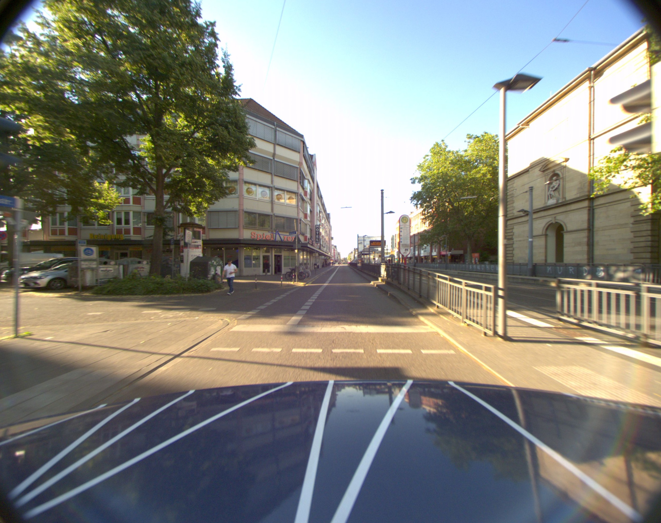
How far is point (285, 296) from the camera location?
11123 mm

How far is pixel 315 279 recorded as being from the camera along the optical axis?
72.3 ft

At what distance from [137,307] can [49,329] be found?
2693mm

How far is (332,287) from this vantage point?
13579mm

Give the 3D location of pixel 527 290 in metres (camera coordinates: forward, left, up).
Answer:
(11.13, -9.40, -1.29)

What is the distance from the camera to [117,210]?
22.8 m

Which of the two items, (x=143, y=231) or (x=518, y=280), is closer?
(x=518, y=280)

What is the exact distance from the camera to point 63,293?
11348 millimetres

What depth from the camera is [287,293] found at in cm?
1203

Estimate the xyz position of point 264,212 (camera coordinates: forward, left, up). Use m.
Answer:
(24.26, 7.01, 5.42)

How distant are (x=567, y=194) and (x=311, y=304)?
24471mm

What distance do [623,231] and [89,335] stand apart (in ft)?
91.3

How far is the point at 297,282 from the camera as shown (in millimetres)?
17263

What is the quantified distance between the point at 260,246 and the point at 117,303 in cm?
1441

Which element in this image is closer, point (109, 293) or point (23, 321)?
point (23, 321)

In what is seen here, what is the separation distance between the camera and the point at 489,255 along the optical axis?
43.2 meters

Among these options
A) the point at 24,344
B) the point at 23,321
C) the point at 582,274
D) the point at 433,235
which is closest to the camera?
the point at 24,344

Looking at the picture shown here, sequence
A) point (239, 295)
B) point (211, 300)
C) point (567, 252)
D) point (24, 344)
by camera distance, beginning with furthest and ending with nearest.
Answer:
point (567, 252) → point (239, 295) → point (211, 300) → point (24, 344)

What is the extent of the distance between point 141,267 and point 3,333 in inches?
343

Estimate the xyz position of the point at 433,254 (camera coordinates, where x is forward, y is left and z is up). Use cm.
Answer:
(6163, -2695, 252)

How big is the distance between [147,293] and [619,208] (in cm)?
2931

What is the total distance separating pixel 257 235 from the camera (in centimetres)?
2276
